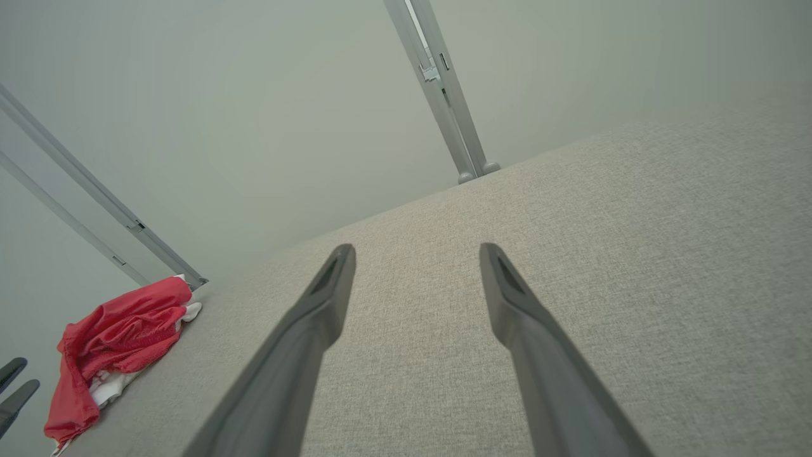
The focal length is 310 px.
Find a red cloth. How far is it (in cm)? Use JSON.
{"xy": [128, 332], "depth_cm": 43.1}
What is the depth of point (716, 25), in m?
0.55
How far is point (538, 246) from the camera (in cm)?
27.7
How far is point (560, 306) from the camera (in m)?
0.22
